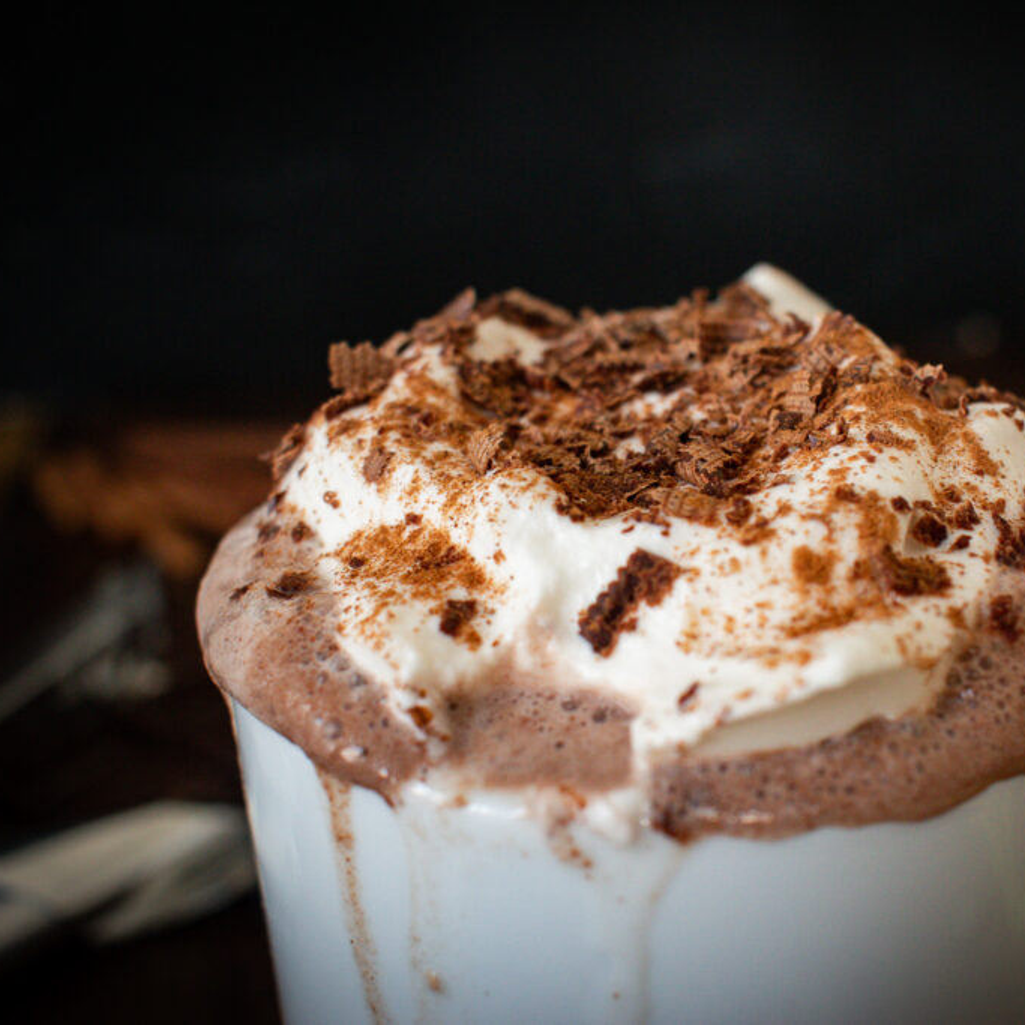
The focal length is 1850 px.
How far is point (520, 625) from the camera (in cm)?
16.8
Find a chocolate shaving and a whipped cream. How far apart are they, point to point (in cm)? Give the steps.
Chocolate shaving: pixel (626, 598), depth ≈ 16.6 cm
Whipped cream: pixel (728, 584), depth ≈ 16.5 cm
Gap across the image ≈ 0.9 cm
Depth gap = 16.6 − 16.5 = 0.1 cm
Total distance = √(gap across the image² + depth gap²) = √(0.9² + 0.1²) = 0.9 cm
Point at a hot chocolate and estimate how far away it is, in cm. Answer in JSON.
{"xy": [674, 568], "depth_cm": 16.6}
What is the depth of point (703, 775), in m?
0.158
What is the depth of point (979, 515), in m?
0.175
